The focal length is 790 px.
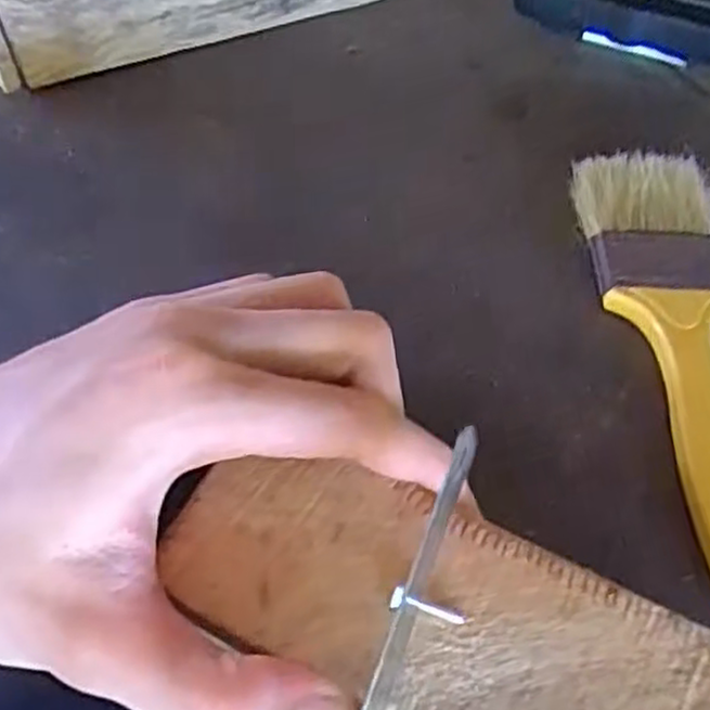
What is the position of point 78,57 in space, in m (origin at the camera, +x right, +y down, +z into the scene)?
(-0.116, -0.125, 0.333)

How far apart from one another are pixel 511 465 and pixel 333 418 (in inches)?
3.47

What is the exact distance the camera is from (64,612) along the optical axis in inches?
6.49

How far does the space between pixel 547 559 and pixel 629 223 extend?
14.5cm

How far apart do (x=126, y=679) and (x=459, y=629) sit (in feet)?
0.233

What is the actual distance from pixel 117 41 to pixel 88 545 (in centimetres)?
24.4

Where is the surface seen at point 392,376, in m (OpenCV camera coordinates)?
(0.010, 0.006, 0.202)

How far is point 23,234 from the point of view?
286 millimetres

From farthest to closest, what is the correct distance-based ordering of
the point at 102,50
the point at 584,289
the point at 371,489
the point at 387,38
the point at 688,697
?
the point at 387,38 → the point at 102,50 → the point at 584,289 → the point at 371,489 → the point at 688,697

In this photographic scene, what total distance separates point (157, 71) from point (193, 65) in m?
0.016

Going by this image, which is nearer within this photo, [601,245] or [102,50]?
[601,245]

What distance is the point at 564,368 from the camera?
264 millimetres

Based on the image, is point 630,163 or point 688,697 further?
point 630,163

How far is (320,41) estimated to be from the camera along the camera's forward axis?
36.8cm

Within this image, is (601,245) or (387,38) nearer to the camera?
(601,245)

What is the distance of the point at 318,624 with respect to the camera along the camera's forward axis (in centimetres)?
17.6

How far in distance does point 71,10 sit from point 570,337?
0.238 meters

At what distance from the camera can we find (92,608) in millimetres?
165

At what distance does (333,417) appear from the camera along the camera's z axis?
185 mm

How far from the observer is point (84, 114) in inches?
12.91

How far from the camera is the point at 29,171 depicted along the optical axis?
0.303 meters

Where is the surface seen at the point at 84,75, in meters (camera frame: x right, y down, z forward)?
(-0.115, -0.119, 0.339)

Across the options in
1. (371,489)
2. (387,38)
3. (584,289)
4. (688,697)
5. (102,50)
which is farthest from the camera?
(387,38)
